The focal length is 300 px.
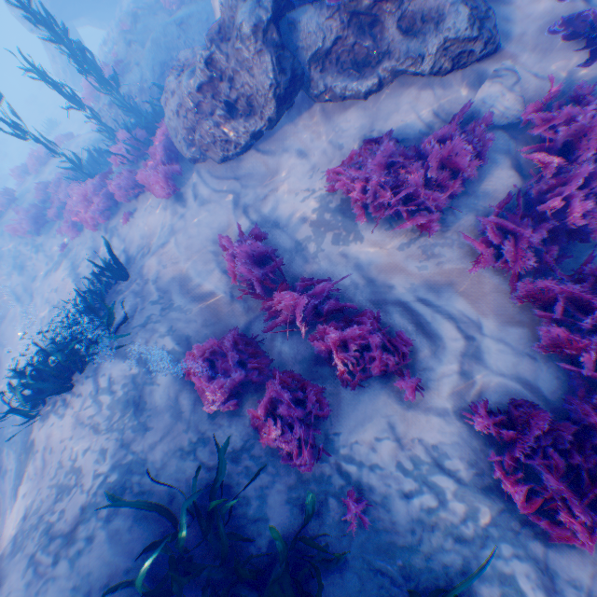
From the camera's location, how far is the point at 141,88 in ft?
41.2

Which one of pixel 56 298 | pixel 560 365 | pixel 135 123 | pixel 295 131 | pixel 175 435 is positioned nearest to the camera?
pixel 560 365

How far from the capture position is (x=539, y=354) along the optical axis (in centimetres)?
378

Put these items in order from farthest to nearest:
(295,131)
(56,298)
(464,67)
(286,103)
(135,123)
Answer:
(135,123) → (56,298) → (295,131) → (286,103) → (464,67)

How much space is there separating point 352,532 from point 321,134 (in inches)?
270

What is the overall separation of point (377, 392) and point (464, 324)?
5.09 ft

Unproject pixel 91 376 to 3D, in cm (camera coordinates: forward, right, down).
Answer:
(564, -390, 147)

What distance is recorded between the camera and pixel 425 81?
5238 mm

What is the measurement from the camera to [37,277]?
1134 cm

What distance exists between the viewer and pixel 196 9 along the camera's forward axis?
1187cm

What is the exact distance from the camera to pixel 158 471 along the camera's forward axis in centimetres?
429

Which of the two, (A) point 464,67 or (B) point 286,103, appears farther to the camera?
(B) point 286,103

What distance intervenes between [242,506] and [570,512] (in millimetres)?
3564

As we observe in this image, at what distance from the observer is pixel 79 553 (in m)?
3.72

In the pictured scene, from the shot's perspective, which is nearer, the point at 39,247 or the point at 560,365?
the point at 560,365

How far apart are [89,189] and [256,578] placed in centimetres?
1087

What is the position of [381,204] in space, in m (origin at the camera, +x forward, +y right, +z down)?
(4.91, 1.37, -1.54)

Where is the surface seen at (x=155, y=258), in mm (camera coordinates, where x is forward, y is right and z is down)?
(7160, -3435, -951)

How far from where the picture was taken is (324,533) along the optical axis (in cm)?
354

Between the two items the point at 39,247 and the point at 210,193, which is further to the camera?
the point at 39,247

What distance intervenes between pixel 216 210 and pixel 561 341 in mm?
6660

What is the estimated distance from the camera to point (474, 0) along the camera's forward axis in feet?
15.5

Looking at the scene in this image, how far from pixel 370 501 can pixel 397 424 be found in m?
0.94
